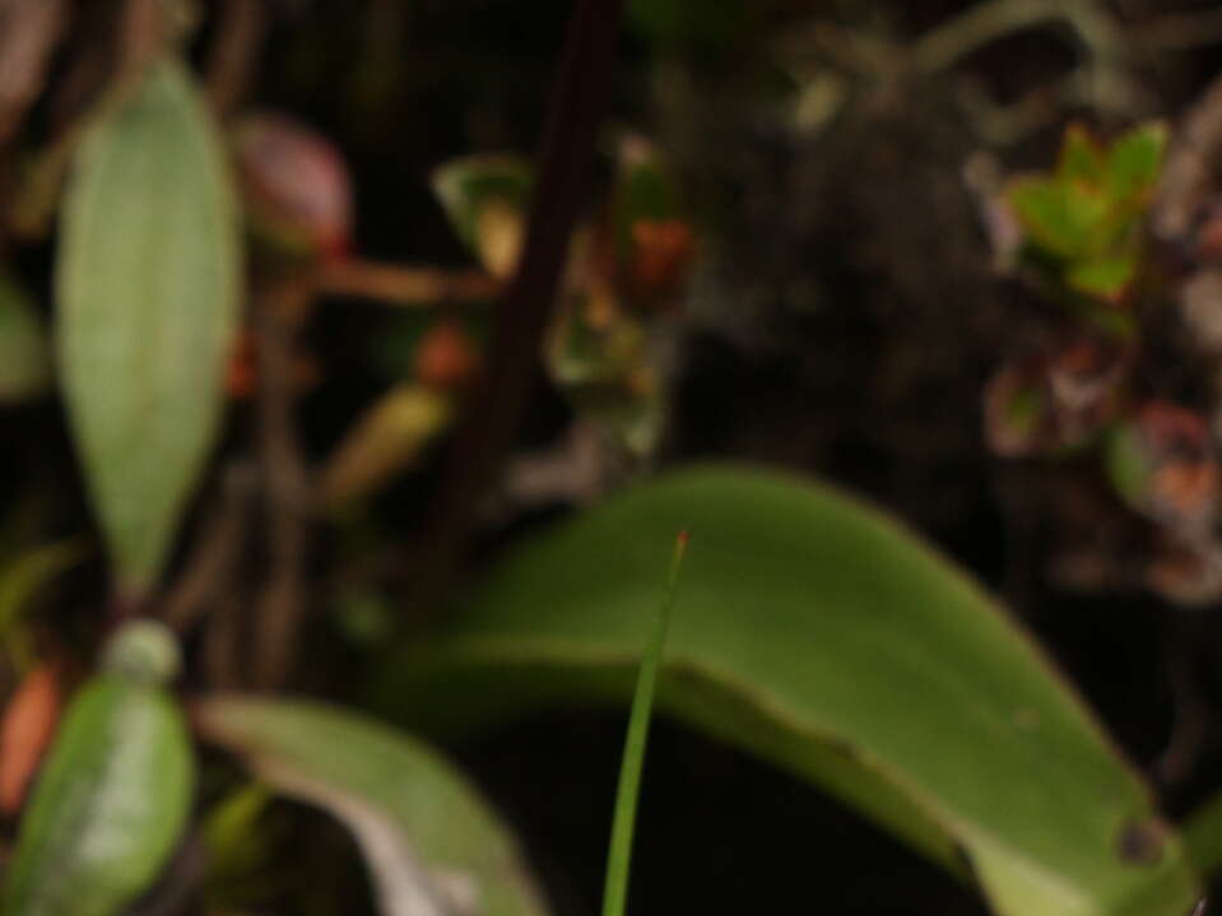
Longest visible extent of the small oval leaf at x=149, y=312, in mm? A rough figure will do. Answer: Maybe 40 mm.
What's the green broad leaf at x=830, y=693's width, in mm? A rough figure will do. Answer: About 18 mm, judging by the image.
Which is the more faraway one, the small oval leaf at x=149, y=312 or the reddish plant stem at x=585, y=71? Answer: Looks like the small oval leaf.
